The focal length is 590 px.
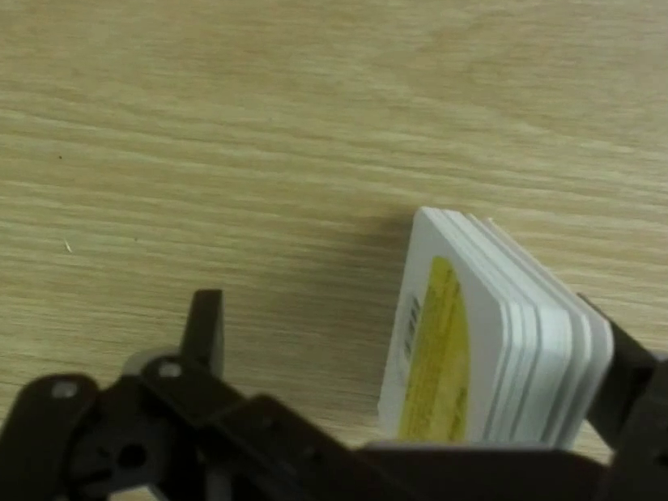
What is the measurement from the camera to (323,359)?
0.797 ft

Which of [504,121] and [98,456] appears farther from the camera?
[504,121]

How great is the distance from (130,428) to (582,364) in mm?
92

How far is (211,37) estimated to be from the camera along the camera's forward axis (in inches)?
7.91

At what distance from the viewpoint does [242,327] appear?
23.7 centimetres

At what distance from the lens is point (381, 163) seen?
21.7 centimetres

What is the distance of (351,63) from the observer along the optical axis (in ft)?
0.675

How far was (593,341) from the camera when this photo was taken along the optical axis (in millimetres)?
131

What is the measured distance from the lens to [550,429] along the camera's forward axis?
0.441ft

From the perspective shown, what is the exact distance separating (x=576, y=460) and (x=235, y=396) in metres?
0.056

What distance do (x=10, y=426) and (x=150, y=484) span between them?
0.104 ft

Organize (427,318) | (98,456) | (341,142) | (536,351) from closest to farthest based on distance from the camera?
(98,456)
(536,351)
(427,318)
(341,142)

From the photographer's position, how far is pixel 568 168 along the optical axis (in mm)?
221

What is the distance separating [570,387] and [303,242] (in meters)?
0.117

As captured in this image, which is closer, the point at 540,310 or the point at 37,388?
the point at 37,388

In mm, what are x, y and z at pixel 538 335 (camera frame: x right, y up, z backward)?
(42, -18, -129)

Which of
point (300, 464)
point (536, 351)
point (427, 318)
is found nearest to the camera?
point (300, 464)

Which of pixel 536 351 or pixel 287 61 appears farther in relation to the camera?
pixel 287 61

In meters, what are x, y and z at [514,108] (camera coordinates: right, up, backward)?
(0.062, 0.050, -0.213)

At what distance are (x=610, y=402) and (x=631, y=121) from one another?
12.0 centimetres

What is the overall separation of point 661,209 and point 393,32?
0.384ft

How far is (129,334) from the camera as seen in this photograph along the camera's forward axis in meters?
0.237

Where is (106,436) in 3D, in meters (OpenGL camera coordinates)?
(-0.042, -0.034, -0.106)
